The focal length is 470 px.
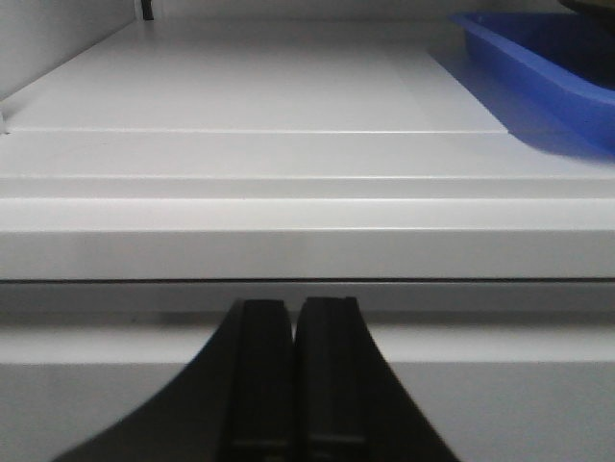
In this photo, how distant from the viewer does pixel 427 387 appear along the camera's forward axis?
224mm

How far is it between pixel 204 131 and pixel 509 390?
0.20 metres

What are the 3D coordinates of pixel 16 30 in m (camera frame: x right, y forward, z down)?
(-0.184, 0.314, -0.118)

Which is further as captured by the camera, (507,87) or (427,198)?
(507,87)

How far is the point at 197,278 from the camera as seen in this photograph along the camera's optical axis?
0.20 metres

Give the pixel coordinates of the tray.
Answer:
[538, 59]

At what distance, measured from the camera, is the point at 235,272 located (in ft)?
0.64

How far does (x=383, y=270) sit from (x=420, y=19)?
1.495 feet

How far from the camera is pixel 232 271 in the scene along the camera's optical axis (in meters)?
0.19

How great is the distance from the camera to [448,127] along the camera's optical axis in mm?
254

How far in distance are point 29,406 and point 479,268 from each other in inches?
8.69

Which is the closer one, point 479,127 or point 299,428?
point 299,428

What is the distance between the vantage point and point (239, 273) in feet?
0.64

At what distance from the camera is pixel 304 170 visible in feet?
0.67

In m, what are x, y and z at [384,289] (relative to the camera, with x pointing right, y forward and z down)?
(0.037, 0.200, 0.033)

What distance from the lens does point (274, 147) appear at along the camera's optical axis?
226mm

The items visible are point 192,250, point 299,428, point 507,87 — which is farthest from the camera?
point 507,87

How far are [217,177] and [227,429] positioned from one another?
0.15m
